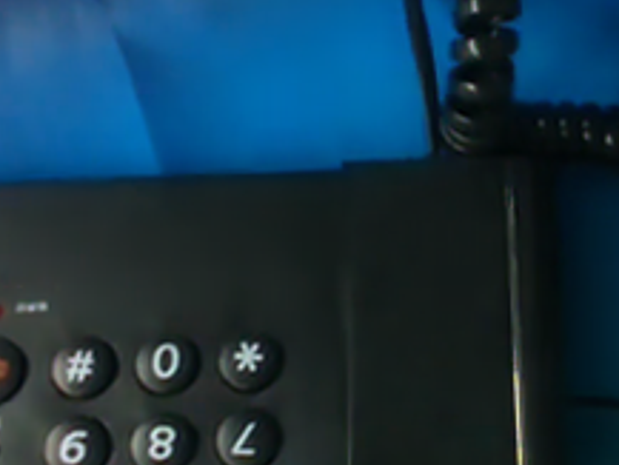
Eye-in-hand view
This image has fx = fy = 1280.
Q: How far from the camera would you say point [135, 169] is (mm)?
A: about 316 mm
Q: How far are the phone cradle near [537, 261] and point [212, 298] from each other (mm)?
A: about 72 mm
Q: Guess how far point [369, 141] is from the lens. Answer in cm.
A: about 30.9 cm
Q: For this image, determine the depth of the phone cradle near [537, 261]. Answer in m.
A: about 0.285 m
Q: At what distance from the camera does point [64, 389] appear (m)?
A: about 0.283 m
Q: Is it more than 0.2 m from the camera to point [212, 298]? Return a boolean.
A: true
